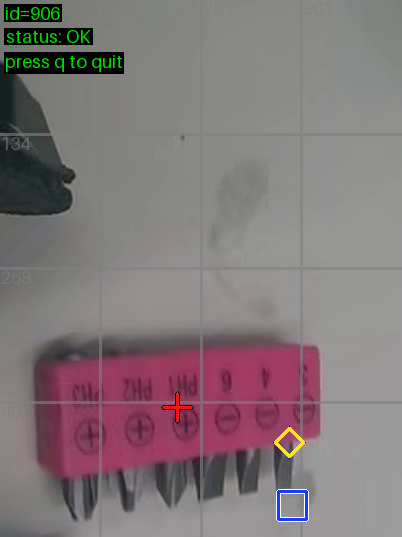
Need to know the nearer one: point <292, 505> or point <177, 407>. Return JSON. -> {"answer": "point <177, 407>"}
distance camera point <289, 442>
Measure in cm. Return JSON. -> {"answer_cm": 11.2}
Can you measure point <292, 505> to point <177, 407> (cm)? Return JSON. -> {"answer_cm": 3.7}
